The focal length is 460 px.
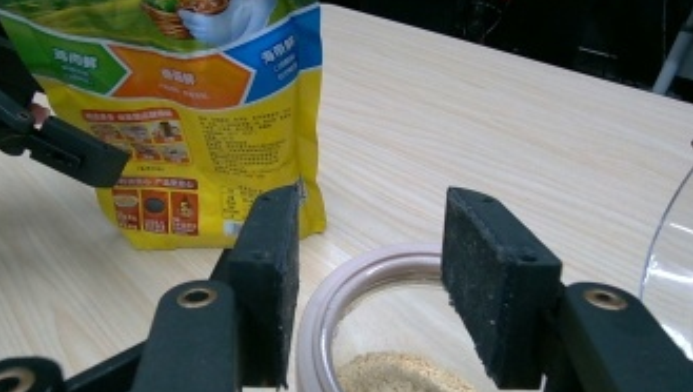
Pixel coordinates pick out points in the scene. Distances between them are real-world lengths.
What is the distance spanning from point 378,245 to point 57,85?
7.67 inches

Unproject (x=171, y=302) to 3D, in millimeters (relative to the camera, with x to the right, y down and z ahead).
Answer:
(-26, 16, 67)

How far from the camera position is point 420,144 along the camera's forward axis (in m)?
0.386

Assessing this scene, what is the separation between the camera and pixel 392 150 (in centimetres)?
37.7

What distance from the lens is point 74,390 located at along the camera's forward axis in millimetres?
58

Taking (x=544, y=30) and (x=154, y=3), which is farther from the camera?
(x=544, y=30)

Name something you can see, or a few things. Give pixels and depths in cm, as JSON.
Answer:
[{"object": "yellow pouch", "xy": [192, 76], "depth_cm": 21.1}]

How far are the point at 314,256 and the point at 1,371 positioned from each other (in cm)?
22.7

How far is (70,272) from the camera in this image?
0.862ft

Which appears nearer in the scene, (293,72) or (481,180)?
(293,72)

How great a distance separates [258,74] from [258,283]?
0.161 m

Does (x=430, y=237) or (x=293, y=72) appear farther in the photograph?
(x=430, y=237)

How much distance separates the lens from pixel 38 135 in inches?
8.61

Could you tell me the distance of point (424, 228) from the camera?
30.4 cm

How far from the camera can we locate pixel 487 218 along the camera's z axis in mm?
88

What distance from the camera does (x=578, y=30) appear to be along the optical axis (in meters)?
1.629

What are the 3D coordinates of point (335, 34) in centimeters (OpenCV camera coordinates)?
(-1.4, -21.0, 59.5)
